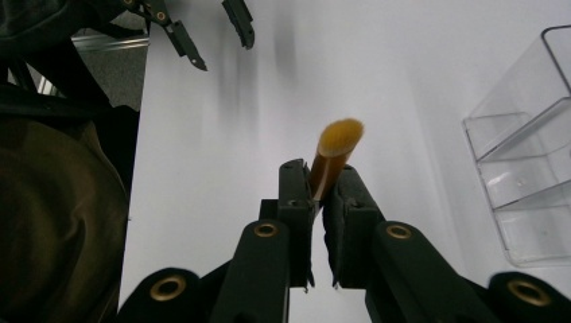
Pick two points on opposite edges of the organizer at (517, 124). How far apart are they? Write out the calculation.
Actual size ~ 14.4 cm
Edge pixels: (517, 61), (517, 264)
Apparent size = 264 - 61 = 203 px
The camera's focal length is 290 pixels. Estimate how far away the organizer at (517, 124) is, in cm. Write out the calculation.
Distance = focal length * actual size / apparent size = 290 * 14.4 / 203 = 20.6 cm
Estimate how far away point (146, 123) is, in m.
0.299
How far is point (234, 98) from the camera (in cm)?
29.8
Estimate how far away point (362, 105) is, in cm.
27.8
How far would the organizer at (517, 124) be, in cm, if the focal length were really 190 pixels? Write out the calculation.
Distance = focal length * actual size / apparent size = 190 * 14.4 / 203 = 13.5 cm
